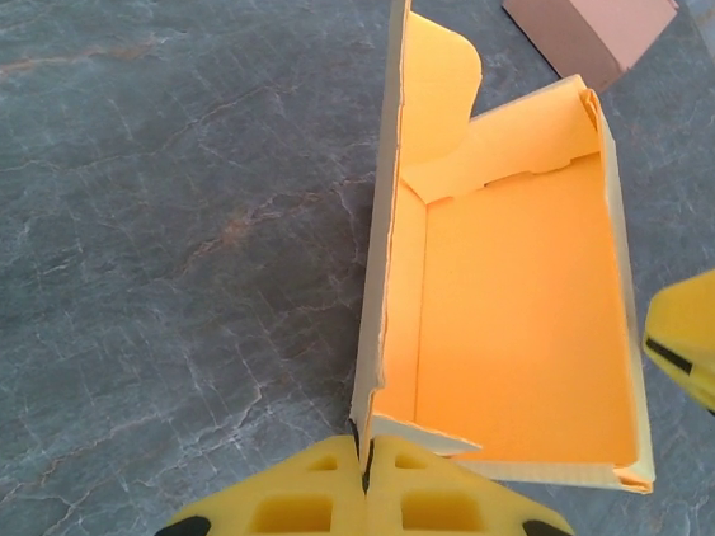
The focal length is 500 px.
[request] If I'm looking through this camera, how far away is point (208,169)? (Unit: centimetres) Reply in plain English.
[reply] From the viewpoint of this photo, point (208,169) is 23.5 cm away.
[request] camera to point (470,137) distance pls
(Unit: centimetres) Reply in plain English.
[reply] Point (470,137) lies at roughly 21.7 cm from the camera.
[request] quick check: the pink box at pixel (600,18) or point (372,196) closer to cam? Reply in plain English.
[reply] Between the pink box at pixel (600,18) and point (372,196), the one closer to the camera is point (372,196).
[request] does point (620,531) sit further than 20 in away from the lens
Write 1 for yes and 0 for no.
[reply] 0
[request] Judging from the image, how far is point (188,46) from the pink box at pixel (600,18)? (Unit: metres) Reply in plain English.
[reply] The actual distance between point (188,46) and the pink box at pixel (600,18) is close to 0.300 m.
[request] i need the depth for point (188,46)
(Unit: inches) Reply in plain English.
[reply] The estimated depth of point (188,46) from the camera is 10.0 in.
